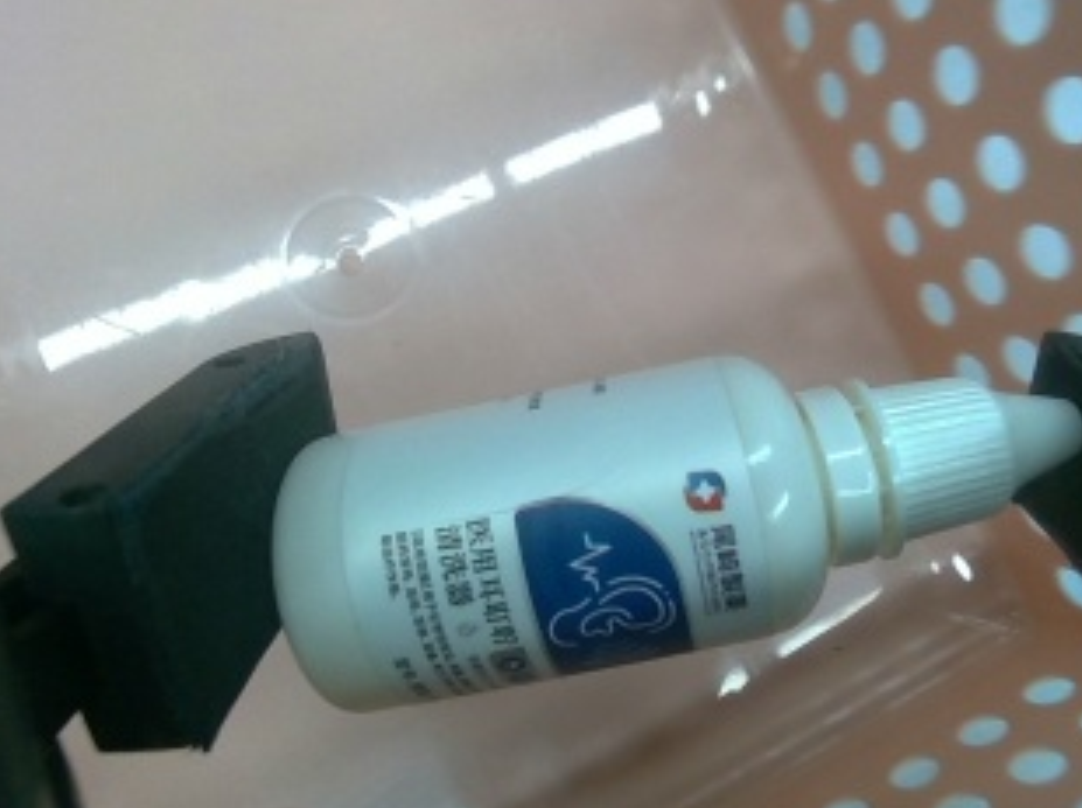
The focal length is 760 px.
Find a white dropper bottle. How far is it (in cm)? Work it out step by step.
Pixel: (597, 526)
Endpoints: (279, 588), (1079, 428)
Apparent size = sqrt((1079 - 279)^2 + (588 - 428)^2) = 816 px
Actual size ≈ 8.3 cm
Distance from the camera = focal length * actual size / apparent size = 760 * 8.3 / 816 = 7.7 cm
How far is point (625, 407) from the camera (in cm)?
7.7
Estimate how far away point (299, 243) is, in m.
0.152
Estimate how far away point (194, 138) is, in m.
0.152
